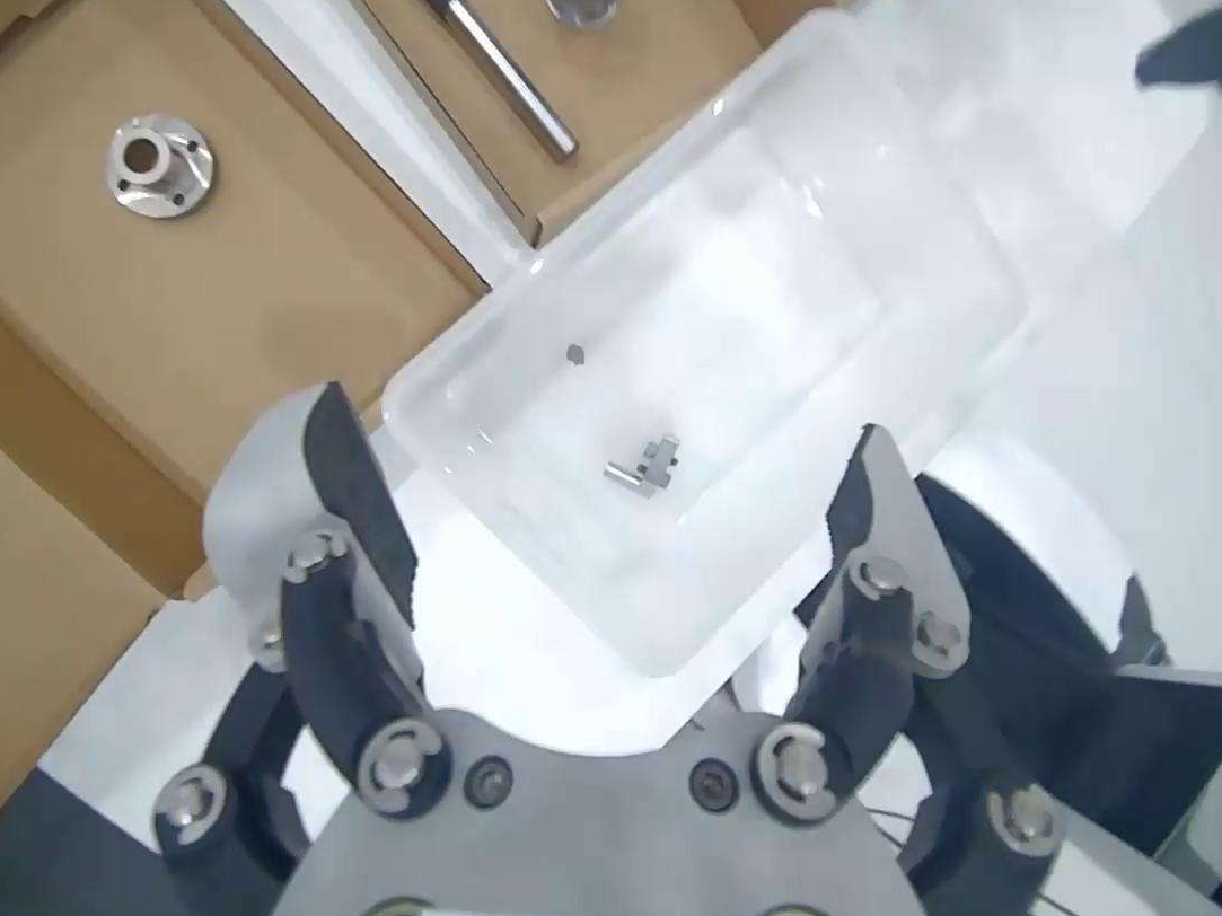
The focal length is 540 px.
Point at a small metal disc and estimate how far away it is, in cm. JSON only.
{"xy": [160, 158], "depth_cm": 27.3}
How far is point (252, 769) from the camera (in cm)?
7.5
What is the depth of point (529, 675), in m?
0.355
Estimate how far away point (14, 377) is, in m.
0.256
